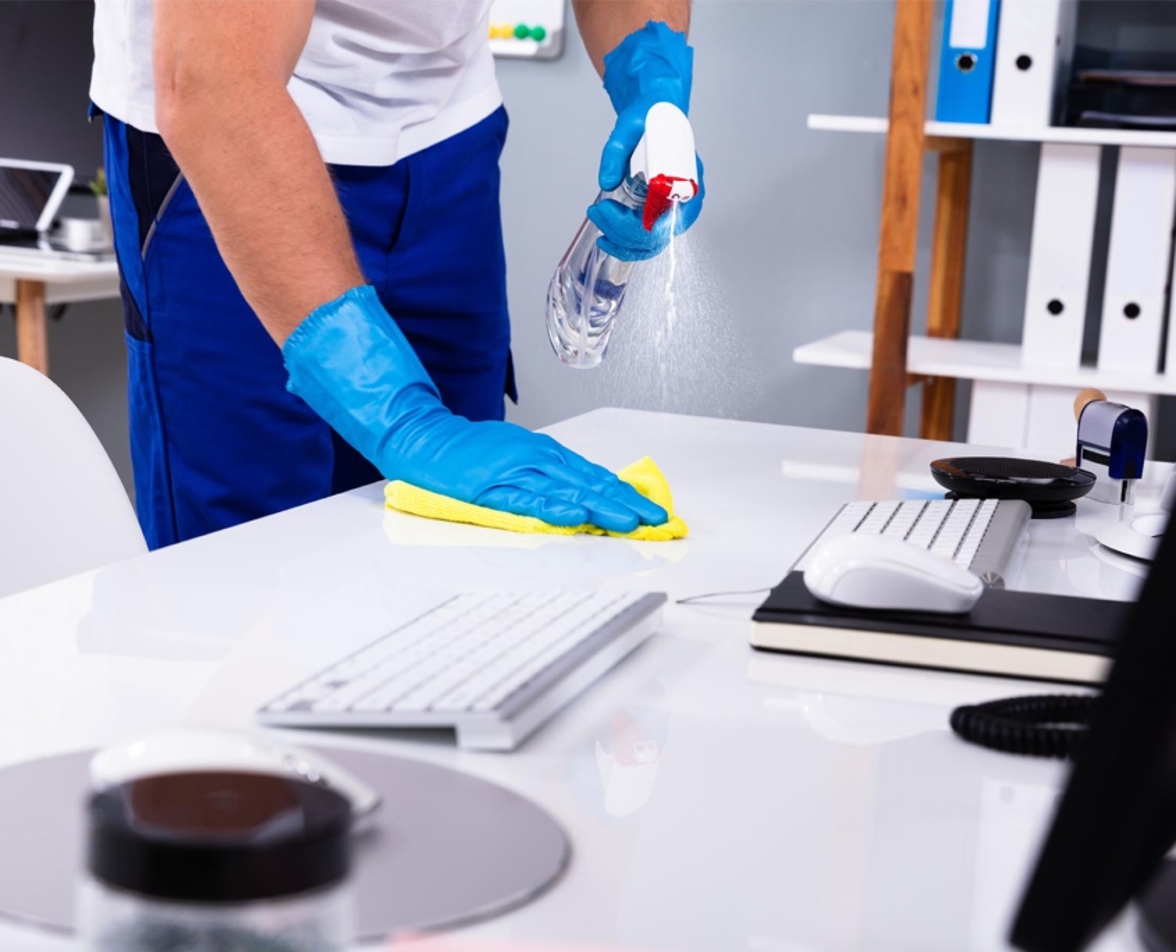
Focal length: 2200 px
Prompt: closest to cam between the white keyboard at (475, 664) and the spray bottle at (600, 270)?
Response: The white keyboard.

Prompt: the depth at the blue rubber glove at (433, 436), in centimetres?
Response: 145.9 cm.

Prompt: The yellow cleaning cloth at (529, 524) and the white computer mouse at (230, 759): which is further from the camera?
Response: The yellow cleaning cloth.

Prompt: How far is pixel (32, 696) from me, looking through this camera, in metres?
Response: 1.051 m.

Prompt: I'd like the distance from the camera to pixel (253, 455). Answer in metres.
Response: 1.701 m.

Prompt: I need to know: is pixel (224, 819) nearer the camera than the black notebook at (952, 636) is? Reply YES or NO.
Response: YES.

